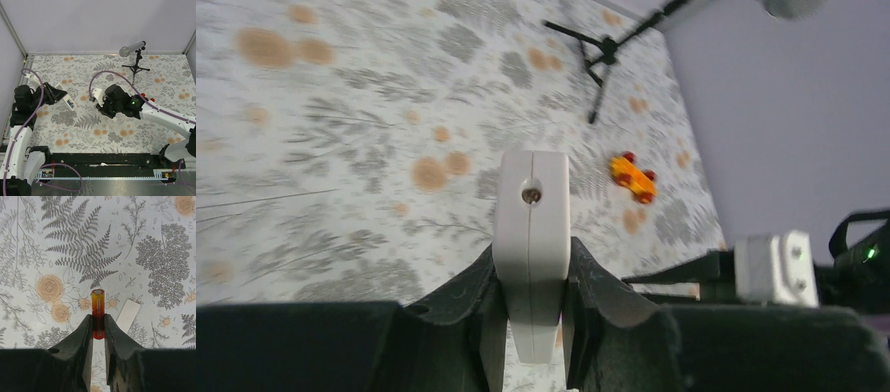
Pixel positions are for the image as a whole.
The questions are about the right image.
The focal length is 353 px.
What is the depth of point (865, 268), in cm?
23.5
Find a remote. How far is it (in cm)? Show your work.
Location: (530, 237)
Edges: (492, 256), (569, 256)
Span in the image = 569 - 492 = 77 px
Physical span ≈ 2.0 cm
Depth = focal length · physical span / span in the image = 353 · 2.0 / 77 = 9.2 cm
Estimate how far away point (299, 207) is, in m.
0.302
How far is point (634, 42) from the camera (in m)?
0.809
